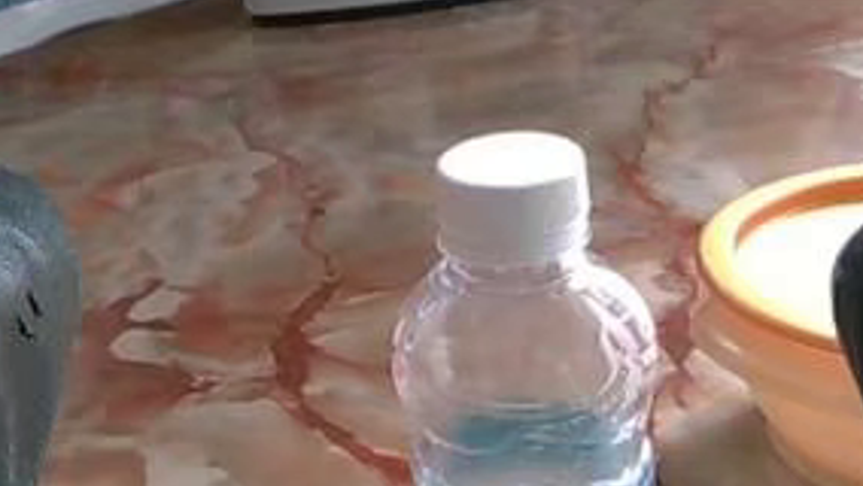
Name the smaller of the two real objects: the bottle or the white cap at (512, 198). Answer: white cap
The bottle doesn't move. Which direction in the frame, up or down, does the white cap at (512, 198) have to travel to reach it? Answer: down
